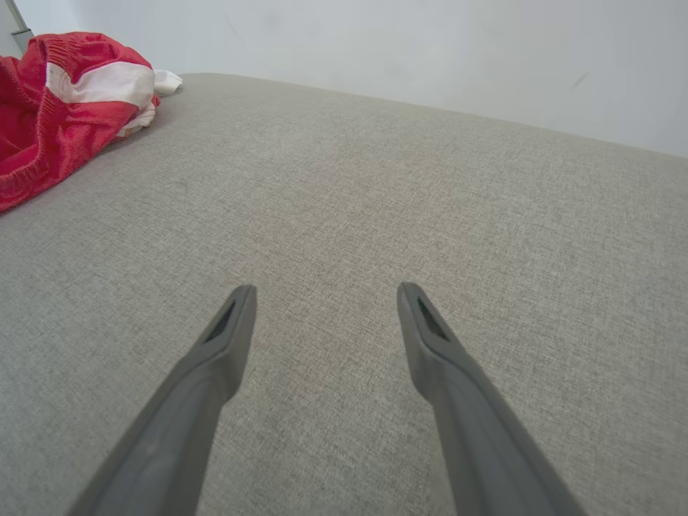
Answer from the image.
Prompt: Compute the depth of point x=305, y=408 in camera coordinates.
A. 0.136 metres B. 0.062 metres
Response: A

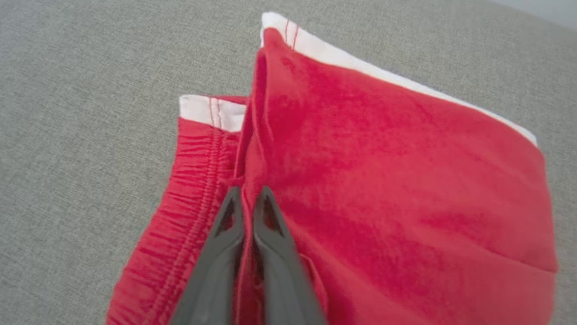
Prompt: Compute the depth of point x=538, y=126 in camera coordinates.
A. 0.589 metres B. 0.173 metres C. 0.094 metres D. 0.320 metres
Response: B

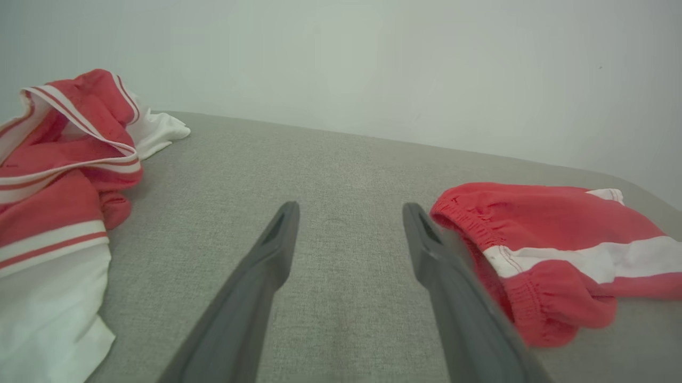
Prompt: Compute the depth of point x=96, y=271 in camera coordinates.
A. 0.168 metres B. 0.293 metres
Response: A

